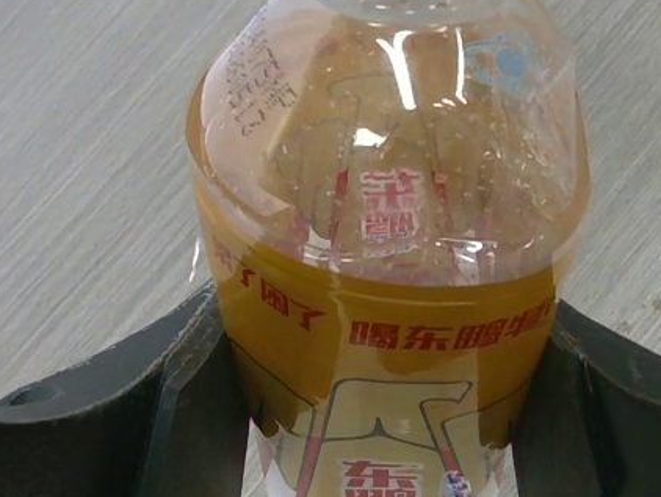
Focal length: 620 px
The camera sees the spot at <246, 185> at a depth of 80 mm.
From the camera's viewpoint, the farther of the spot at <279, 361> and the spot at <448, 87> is the spot at <279, 361>.
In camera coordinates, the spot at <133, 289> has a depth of 357 mm.
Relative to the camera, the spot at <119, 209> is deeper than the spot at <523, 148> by 307 mm.
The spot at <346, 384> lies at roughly 93 mm from the camera.
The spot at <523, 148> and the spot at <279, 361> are 49 mm apart.
